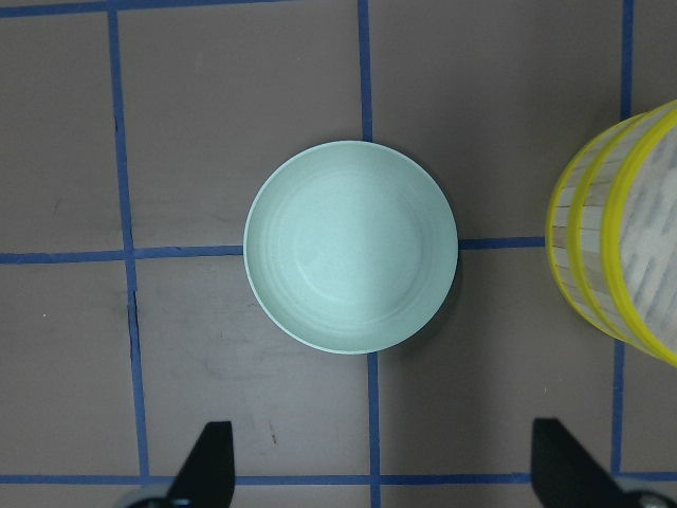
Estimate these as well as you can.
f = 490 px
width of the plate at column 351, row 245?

20.1 centimeters

